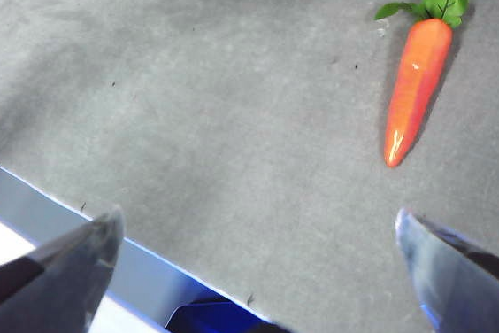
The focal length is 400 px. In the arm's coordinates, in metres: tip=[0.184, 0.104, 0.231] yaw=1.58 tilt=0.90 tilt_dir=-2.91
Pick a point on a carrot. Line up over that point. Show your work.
Carrot: pixel (416, 86)
Where the gripper would land: (333, 304)
Gap right in the picture ≈ 0.090 m
Gap up in the picture ≈ 0.173 m
Picture right, in the arm's axes = (cos(yaw), sin(yaw)) = (cos(1.58), sin(1.58)) = (-0.009, 1.000)
Picture up, in the arm's axes = (-sin(yaw), cos(yaw)) = (-1.000, -0.009)
Move = gap right × picture right + gap up × picture up = 0.090 × (-0.009, 1.000) + 0.173 × (-1.000, -0.009) = (-0.174, 0.088) m
Goal = tip + move = (0.184, 0.104) + (-0.174, 0.088) = (0.010, 0.192) m
Distance to move = √((-0.174)² + 0.088²) = 0.195 m
Already lined up (within 0.02 m)? 0.195 ≥ 0.02, so no
